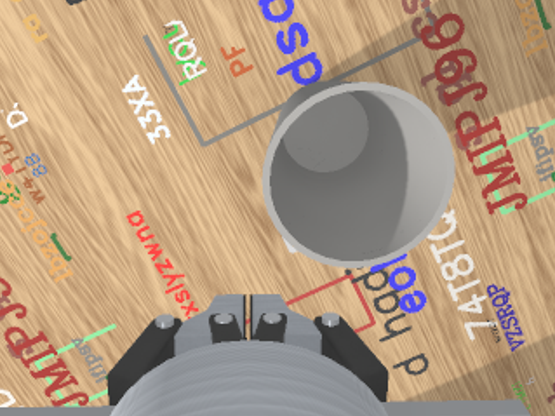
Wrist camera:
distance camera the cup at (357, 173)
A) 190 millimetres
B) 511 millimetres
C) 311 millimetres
C) 311 millimetres
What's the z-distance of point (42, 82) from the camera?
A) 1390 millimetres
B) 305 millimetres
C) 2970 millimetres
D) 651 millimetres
B) 305 millimetres
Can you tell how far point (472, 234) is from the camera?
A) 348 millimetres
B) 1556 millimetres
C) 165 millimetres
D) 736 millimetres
A) 348 millimetres
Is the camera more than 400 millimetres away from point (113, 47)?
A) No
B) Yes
A) No
